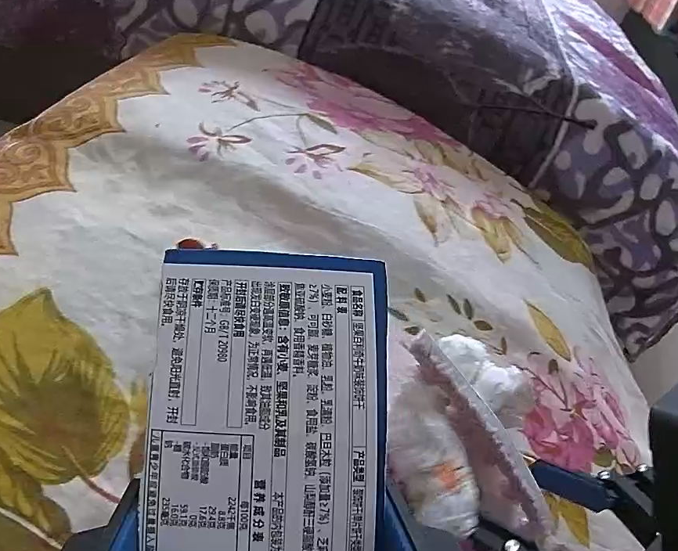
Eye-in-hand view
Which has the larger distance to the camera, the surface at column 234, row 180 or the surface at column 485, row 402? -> The surface at column 234, row 180
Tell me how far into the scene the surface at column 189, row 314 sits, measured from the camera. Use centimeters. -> 11.5 cm
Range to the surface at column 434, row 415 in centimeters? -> 22.9 cm
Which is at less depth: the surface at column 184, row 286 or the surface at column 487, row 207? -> The surface at column 184, row 286
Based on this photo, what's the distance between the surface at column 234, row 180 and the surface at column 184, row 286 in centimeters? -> 20.1 cm
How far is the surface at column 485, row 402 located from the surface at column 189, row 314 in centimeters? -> 17.9 cm
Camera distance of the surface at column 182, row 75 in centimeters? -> 37.3 cm
